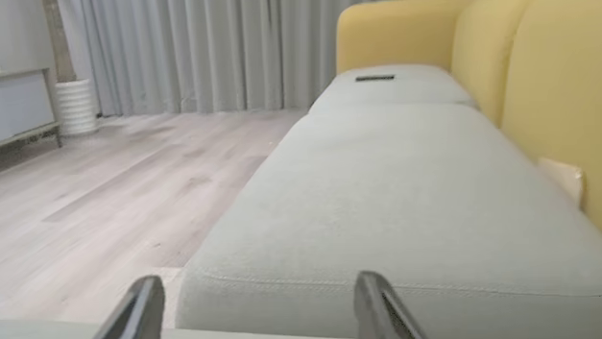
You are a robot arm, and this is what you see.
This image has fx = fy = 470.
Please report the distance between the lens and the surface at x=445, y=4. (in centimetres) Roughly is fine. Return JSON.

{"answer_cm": 265}

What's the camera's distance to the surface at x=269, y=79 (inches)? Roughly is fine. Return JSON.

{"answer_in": 149}

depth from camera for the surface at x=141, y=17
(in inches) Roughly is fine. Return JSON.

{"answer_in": 150}

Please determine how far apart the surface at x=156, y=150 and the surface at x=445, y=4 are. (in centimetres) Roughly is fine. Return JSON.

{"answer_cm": 172}

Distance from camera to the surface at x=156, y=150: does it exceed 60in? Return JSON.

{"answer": true}

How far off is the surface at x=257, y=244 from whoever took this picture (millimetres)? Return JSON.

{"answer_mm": 619}

